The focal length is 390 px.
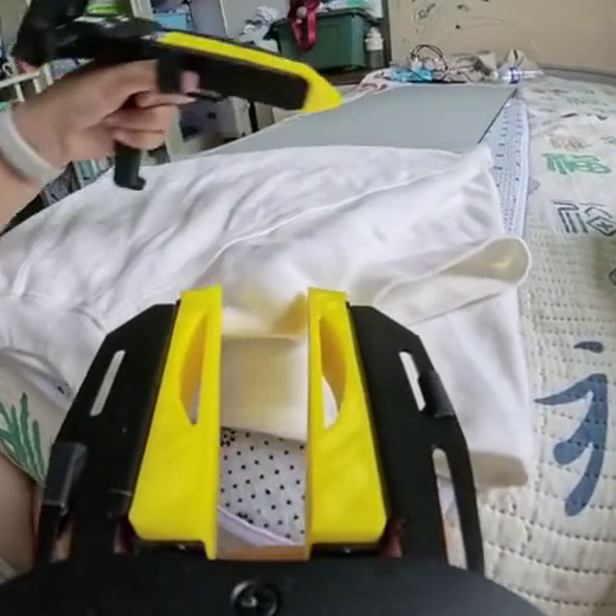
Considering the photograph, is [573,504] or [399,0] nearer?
[573,504]

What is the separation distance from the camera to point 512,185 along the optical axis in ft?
1.438

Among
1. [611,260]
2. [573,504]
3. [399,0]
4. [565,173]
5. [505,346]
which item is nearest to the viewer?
[573,504]

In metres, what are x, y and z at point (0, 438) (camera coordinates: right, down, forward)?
(-0.350, 0.155, 0.349)

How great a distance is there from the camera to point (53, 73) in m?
1.801

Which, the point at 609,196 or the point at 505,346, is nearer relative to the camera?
the point at 505,346

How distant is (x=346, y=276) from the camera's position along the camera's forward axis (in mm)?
247

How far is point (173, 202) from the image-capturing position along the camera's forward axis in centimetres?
42.6

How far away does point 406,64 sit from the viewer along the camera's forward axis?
5.935 feet

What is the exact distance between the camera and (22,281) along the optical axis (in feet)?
1.066

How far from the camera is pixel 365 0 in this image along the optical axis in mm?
1851

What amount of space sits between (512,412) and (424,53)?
7.089 feet

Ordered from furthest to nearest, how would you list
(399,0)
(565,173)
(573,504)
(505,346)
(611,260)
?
(399,0)
(565,173)
(611,260)
(505,346)
(573,504)

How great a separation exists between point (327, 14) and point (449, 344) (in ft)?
7.887

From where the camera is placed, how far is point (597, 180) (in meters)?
0.450

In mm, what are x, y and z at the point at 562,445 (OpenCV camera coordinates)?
(136, 72, 178)

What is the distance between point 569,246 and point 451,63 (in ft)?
6.066

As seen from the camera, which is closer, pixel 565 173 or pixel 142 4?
pixel 565 173

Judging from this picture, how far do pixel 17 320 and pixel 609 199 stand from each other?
2.148ft

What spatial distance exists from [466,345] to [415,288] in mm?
48

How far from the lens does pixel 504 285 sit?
0.829 feet

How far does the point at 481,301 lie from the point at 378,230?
0.311 ft

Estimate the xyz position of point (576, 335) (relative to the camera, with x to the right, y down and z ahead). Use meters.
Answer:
(0.187, 0.020, 0.239)
